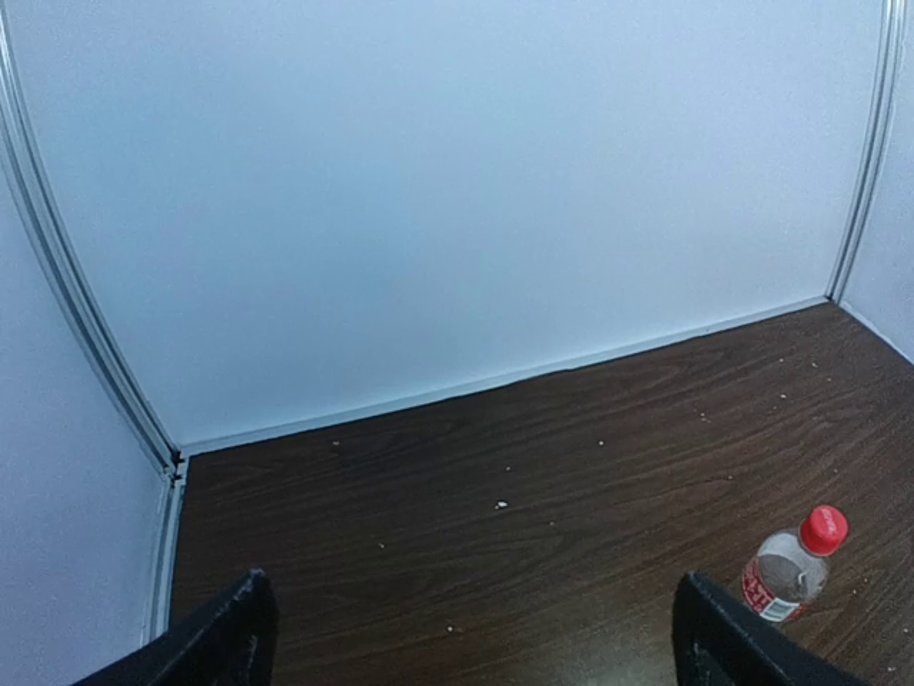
**Question:** For the bottle at x=786, y=575, what's the left/right correction for the gripper (millimeters)? Tell me briefly.
**Answer:** Should be 218 millimetres to the right.

**Question:** distance from fingertips to the red cap at x=823, y=532 (millimeters)? Tell me briefly.
**Answer:** I'd put it at 276 millimetres.

**Question:** From the tips of the fingers, how far forward along the approach axis is the bottle at x=786, y=575 (millimeters)? Tell me briefly.
**Answer:** The bottle at x=786, y=575 is 116 millimetres ahead.

